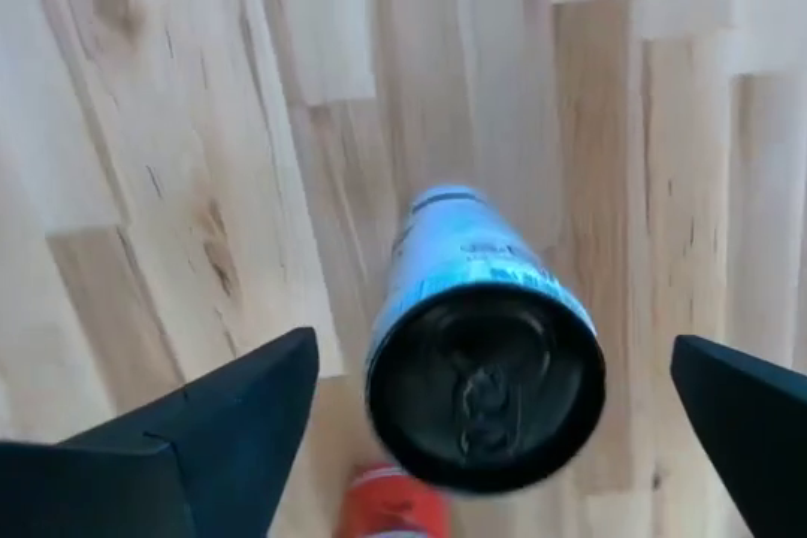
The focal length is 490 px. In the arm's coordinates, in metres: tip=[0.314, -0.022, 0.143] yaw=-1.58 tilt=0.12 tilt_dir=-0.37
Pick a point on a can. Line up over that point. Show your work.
Can: at (486, 360)
Spot straight below the gripper: (505, 349)
Offset right in the image ≈ -0.004 m
Offset up in the image ≈ -0.003 m
Image right, in the arm's axes = (cos(yaw), sin(yaw)) = (cos(-1.58), sin(-1.58)) = (-0.009, -1.000)
Image up, in the arm's axes = (-sin(yaw), cos(yaw)) = (1.000, -0.009)
Move = offset right · image right + offset up · image up = -0.004 · (-0.009, -1.000) + (-0.003) · (1.000, -0.009) = (-0.003, 0.004) m
Goal = tip + move = (0.314, -0.022) + (-0.003, 0.004) = (0.311, -0.018) m
Distance to move = √((-0.003)² + 0.004²) = 0.005 m
Lined up to begin with (within 0.02 m)? 0.005 < 0.02, so yes
